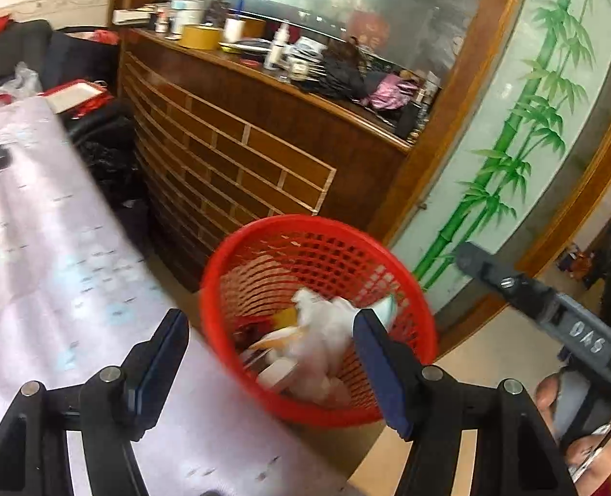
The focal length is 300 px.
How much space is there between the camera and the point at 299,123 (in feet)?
1.681

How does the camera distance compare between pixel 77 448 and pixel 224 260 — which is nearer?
pixel 77 448

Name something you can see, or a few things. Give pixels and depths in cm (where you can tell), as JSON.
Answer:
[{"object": "table", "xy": [8, 253]}, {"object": "red basket", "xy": [318, 321], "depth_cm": 30.9}]

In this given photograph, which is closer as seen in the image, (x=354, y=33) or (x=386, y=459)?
(x=354, y=33)

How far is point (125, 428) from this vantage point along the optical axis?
56mm

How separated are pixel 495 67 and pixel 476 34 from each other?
126mm

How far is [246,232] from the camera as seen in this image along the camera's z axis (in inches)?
10.27

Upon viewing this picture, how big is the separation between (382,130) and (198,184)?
51.6cm

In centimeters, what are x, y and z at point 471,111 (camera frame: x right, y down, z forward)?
(27.0, -20.9, 38.3)

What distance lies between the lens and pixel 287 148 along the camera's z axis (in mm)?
555

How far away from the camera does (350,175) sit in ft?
1.715

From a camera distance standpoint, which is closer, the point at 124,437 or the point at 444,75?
the point at 124,437

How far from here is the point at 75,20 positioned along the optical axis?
81.0cm

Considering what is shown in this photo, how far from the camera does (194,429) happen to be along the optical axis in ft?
0.549

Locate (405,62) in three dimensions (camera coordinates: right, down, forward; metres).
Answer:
(0.209, -0.361, 0.482)

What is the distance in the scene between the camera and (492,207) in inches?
20.07

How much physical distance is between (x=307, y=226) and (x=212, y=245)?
2.003ft

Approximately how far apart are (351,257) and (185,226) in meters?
0.711
